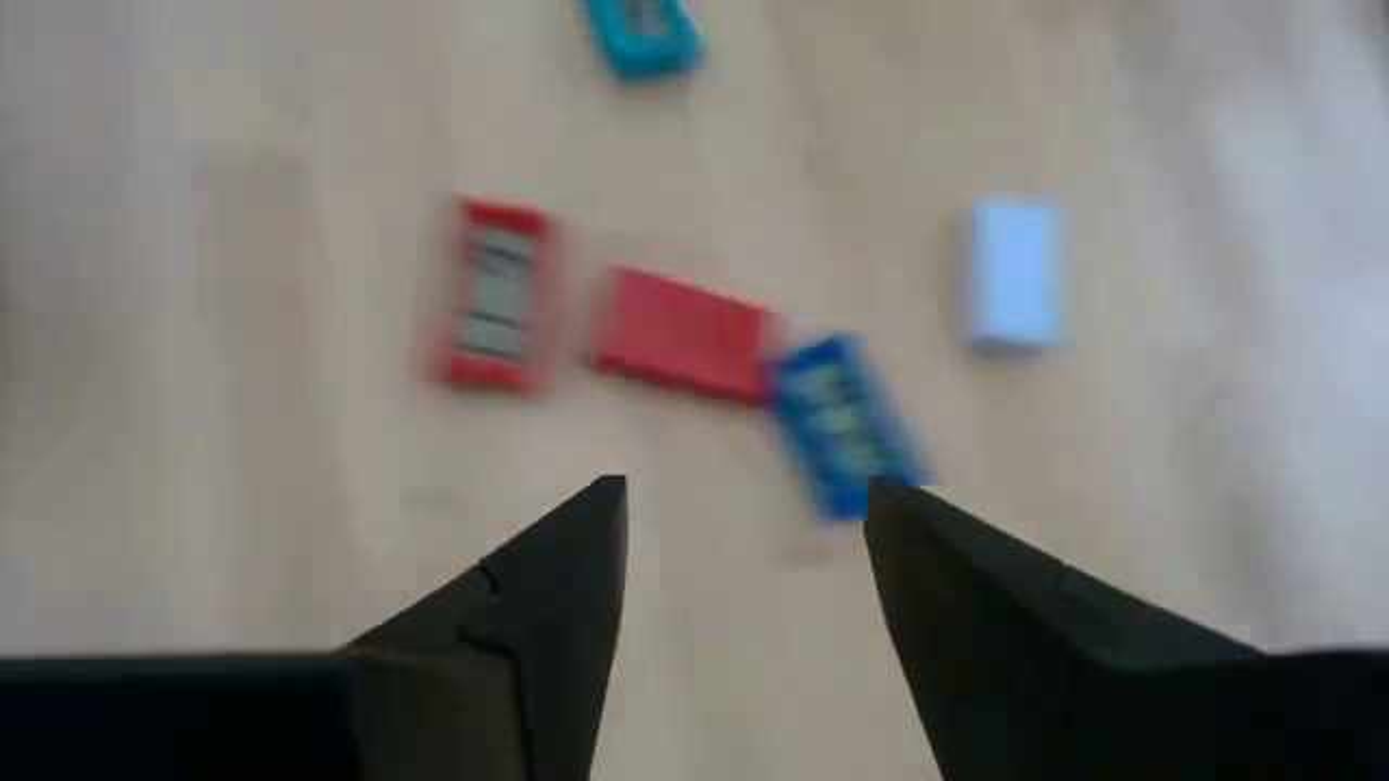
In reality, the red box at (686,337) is 35 mm wide.
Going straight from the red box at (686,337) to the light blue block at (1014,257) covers 143 mm.
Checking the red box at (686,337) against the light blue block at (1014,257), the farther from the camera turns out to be the light blue block.
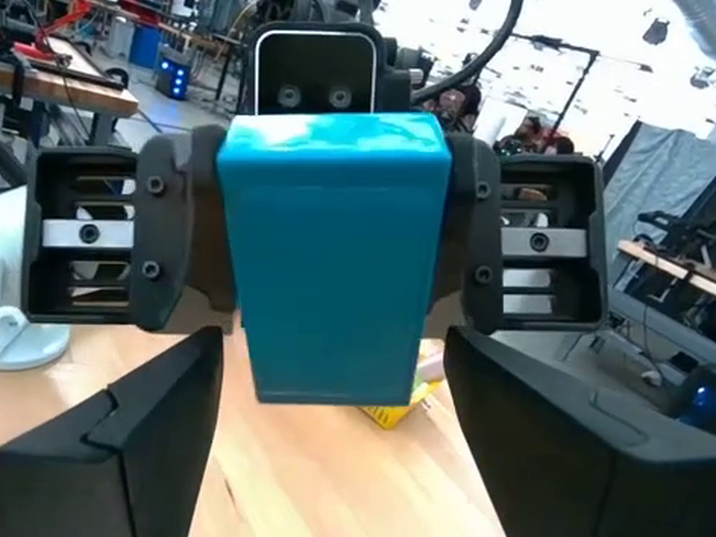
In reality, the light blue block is 39 mm wide.
